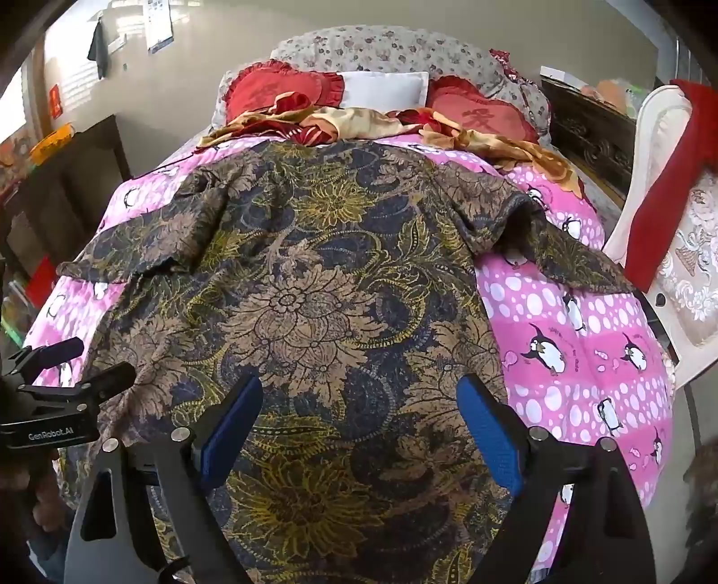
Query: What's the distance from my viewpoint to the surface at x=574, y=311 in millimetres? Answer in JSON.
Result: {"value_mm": 266}
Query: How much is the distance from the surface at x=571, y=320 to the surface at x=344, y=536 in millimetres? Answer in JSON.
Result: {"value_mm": 317}
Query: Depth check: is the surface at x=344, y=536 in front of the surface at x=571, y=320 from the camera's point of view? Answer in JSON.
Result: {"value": true}
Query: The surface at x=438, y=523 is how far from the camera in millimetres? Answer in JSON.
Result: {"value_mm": 132}
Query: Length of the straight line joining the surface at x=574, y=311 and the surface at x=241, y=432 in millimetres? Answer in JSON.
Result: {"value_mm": 358}
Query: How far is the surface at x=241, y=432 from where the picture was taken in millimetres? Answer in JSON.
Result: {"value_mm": 84}
